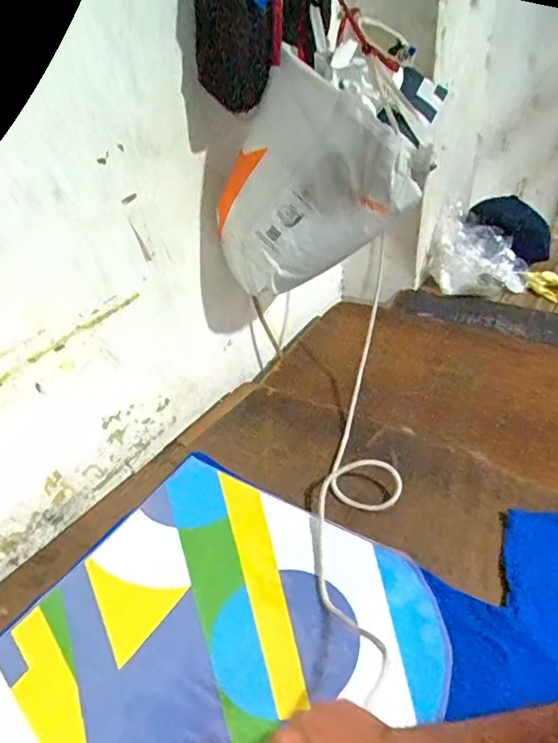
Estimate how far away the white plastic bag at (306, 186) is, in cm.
74.3
